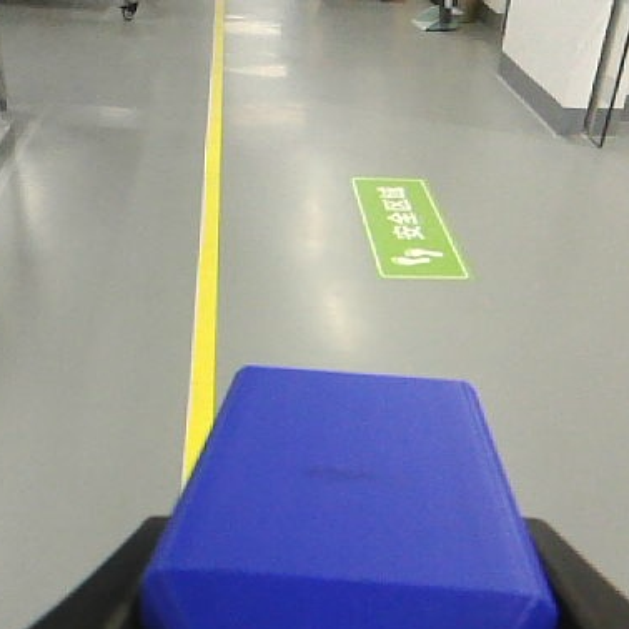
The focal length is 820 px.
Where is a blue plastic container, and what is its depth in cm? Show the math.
Position in the image: (346, 589)
Opposite edges: (143, 583), (544, 581)
Span in pixels = √((544 − 143)² + (583 − 581)²) = 401 px
Real span ≈ 4.5 cm
Depth = focal length × real span ÷ span in pixels = 820 × 4.5 ÷ 401 = 9.2 cm
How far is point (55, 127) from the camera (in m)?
3.178
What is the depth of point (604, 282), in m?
2.432
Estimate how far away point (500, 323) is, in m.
2.181
